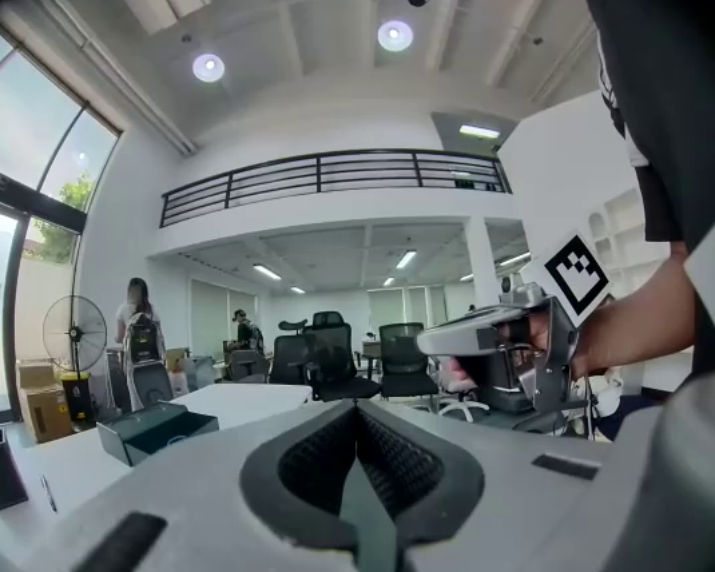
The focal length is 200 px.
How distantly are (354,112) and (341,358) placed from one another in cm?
443.4

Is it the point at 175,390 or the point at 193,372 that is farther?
the point at 193,372

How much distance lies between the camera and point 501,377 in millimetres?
177

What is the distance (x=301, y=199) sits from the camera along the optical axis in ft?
9.174

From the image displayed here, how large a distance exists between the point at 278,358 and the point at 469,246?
3.082m

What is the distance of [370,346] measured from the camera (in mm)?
5230

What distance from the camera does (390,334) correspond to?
215.6 cm

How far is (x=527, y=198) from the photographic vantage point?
8.481ft

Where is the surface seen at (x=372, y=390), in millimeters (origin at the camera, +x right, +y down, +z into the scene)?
(129, 895, 1588)

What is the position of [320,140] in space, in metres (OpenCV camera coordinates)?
(-0.663, -2.658, 3.254)

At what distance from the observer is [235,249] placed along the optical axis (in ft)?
12.451

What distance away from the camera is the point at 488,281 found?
8.592 ft

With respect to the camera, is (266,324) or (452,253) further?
(266,324)

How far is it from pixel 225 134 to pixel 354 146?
294.0 centimetres

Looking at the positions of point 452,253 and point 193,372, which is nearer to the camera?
point 193,372

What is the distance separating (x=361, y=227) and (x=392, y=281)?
112.10 inches

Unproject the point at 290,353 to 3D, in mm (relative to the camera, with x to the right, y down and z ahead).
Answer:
(-709, 712, 2003)

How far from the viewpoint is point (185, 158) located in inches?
131.56

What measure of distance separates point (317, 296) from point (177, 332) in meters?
3.981

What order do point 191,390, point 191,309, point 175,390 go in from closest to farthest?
1. point 175,390
2. point 191,390
3. point 191,309

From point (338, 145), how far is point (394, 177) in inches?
47.35

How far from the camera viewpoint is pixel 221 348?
15.636ft

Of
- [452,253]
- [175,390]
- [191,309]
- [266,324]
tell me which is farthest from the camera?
[266,324]
